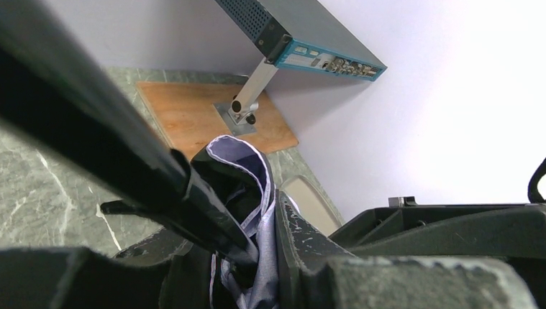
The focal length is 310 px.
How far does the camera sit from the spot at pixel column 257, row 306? 9.9 cm
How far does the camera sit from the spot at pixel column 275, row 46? 38.4 cm
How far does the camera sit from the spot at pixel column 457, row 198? 74.7 cm
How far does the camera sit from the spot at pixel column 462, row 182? 73.7 cm
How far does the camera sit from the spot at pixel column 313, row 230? 9.4 cm
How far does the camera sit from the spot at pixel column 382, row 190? 83.8 cm
